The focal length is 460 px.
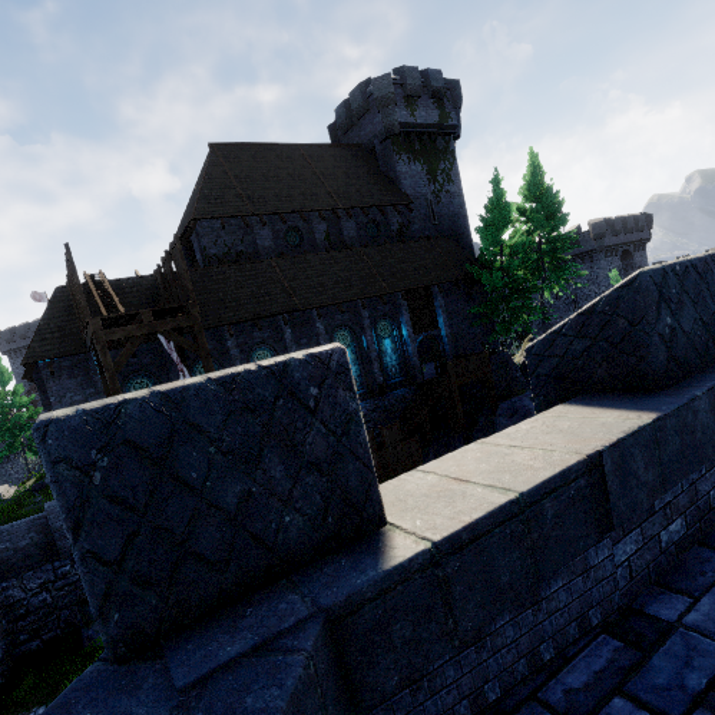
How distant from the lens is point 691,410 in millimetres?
3331

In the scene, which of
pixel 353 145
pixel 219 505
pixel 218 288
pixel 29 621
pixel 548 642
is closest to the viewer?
pixel 219 505

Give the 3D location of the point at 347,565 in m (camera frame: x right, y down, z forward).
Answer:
(-0.05, 0.95, 2.02)

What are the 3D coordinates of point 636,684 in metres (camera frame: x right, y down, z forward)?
(1.43, 1.67, 2.23)

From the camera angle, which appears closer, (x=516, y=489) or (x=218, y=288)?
(x=516, y=489)

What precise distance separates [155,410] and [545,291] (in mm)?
35483

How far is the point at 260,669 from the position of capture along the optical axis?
1.47 metres

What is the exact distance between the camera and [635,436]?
2.93 meters

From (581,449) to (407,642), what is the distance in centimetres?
162

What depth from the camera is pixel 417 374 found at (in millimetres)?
28650

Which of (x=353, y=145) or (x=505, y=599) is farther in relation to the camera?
(x=353, y=145)

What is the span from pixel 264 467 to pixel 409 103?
3652 centimetres

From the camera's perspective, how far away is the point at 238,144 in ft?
99.9

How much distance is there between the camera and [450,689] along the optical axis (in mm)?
2155

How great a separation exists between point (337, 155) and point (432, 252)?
32.2ft

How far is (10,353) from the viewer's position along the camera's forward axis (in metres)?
65.0

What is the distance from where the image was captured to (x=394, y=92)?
32362 millimetres

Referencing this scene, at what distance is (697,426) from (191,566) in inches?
140

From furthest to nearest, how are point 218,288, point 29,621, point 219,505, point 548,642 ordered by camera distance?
point 218,288, point 29,621, point 548,642, point 219,505

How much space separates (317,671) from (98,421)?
1.22 metres

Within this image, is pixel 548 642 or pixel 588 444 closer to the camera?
pixel 548 642

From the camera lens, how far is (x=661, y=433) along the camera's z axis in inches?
122

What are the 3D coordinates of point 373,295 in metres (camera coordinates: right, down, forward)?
(0.90, -3.51, 27.16)
